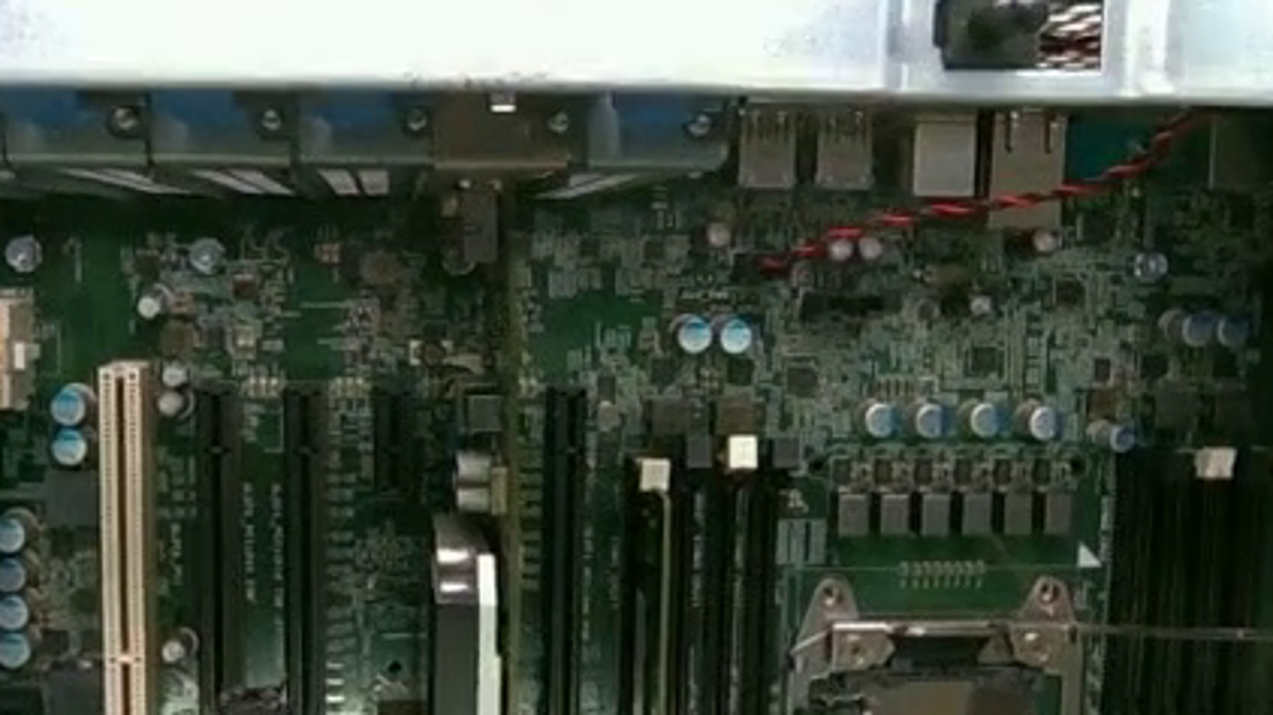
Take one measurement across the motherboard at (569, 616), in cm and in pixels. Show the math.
True span ≈ 28.4 cm
Opposite edges: (0, 673), (1153, 558)
Span in pixels = sqrt((1153 - 0)^2 + (673 - 558)^2) = 1159 px
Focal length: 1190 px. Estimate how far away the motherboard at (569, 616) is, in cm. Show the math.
Distance = focal length * true span / span in pixels = 1190 * 28.4 / 1159 = 29.2 cm
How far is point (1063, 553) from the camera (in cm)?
29.8
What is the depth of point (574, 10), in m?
0.129
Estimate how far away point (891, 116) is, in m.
0.267
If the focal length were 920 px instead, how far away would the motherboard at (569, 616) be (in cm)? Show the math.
Distance = focal length * true span / span in pixels = 920 * 28.4 / 1159 = 22.5 cm
